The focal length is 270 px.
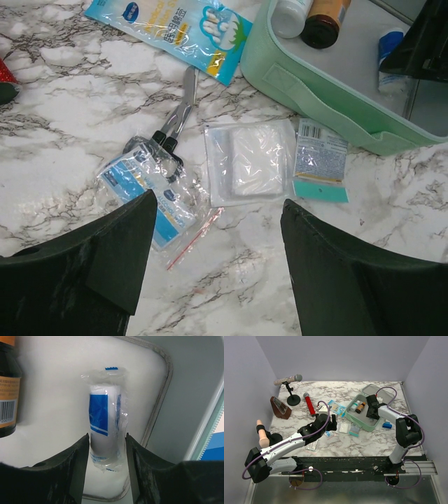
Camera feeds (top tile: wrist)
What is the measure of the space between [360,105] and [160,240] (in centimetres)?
24.6

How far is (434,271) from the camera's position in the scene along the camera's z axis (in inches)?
1.67

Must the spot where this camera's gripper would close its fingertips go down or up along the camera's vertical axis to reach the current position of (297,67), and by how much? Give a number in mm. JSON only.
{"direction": "up", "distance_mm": 119}

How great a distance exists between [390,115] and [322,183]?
0.333 feet

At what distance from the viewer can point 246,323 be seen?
29.7 cm

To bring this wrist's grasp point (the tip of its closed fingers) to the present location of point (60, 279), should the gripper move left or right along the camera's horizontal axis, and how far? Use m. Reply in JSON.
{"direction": "left", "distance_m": 0.036}

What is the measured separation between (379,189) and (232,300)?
0.784ft

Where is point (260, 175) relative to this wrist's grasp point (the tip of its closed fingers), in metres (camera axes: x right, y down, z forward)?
(0.044, -0.014, 0.153)

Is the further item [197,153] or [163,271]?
[197,153]

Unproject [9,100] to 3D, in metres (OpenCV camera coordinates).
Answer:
(-0.213, -0.069, 0.266)

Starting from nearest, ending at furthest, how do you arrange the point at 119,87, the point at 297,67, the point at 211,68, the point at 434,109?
the point at 297,67 < the point at 119,87 < the point at 211,68 < the point at 434,109

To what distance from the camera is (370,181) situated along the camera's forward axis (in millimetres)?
361

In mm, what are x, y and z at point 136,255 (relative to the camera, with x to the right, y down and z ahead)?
(-42, 39, 128)

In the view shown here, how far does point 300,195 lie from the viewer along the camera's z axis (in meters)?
0.311

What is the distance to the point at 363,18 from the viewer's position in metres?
0.388

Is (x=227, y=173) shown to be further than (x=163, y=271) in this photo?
Yes

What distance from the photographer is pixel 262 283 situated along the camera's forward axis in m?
0.307

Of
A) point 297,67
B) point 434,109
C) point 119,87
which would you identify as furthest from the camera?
point 434,109

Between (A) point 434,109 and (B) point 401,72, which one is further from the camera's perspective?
(A) point 434,109

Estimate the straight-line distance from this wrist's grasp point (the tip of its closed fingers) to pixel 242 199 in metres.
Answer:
0.165

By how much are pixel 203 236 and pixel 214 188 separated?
5.4 centimetres

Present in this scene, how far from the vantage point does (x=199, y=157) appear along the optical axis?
0.309 metres

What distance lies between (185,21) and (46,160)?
0.692 ft

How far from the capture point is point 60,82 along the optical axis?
0.283m

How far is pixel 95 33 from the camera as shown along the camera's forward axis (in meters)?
0.299

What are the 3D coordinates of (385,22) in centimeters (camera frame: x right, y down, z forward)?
(23.5, -21.8, 39.7)
